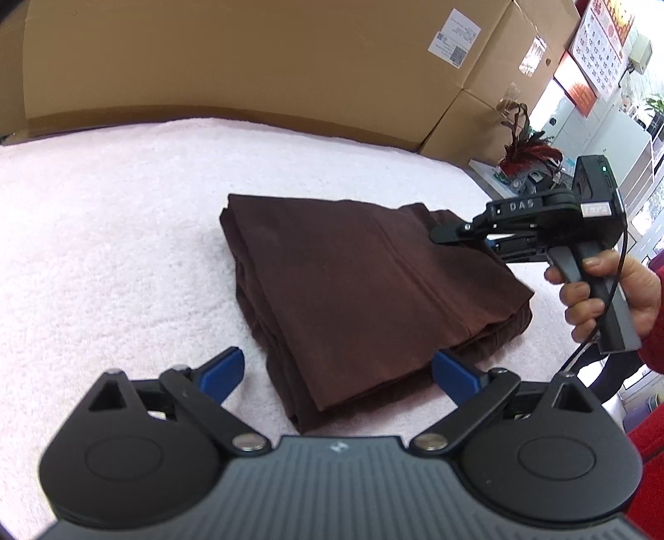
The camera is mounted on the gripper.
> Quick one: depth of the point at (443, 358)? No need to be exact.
13 centimeters.
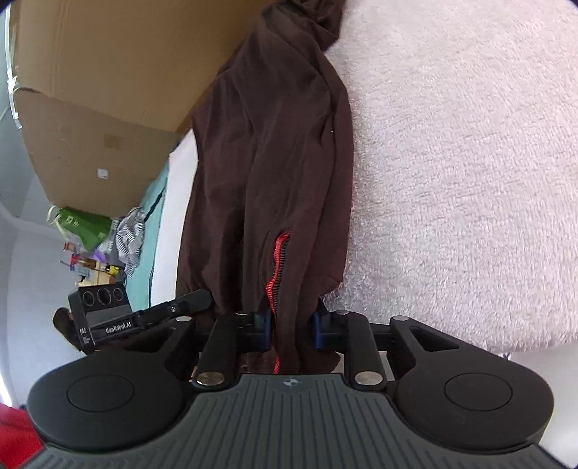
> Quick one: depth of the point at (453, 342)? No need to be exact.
7 centimeters.
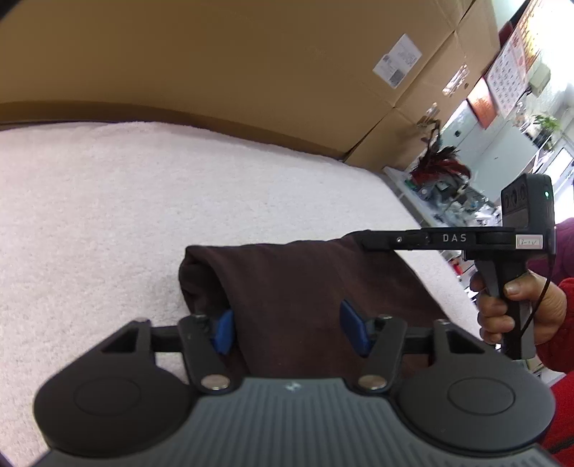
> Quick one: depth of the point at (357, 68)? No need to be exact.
33 centimeters.
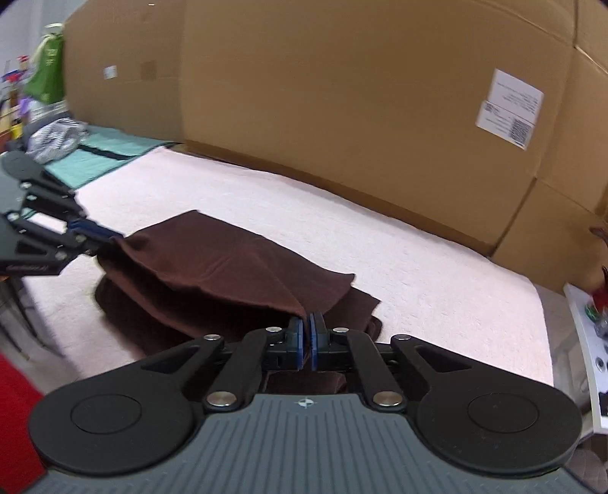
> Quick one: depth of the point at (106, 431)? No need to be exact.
4 centimeters.
